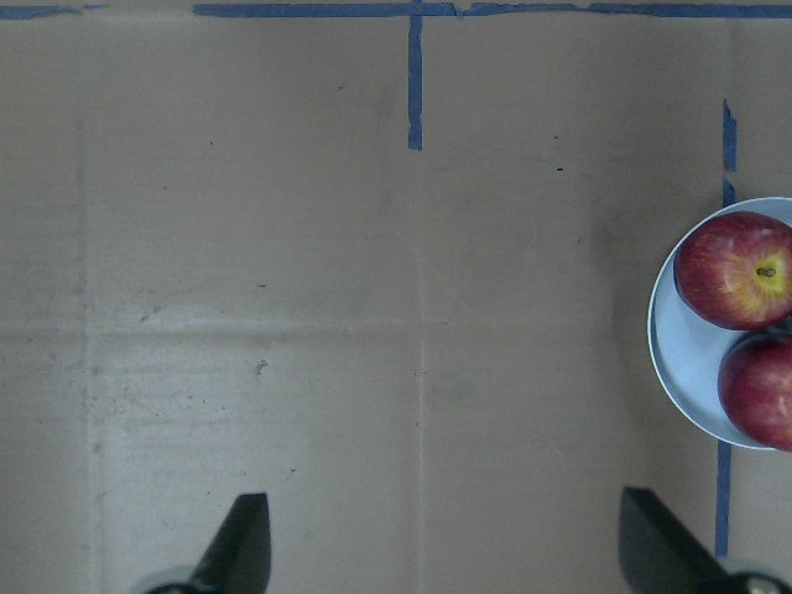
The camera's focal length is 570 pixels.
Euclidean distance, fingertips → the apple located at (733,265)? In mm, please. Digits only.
290
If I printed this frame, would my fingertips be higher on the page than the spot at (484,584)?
yes
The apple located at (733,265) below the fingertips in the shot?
no
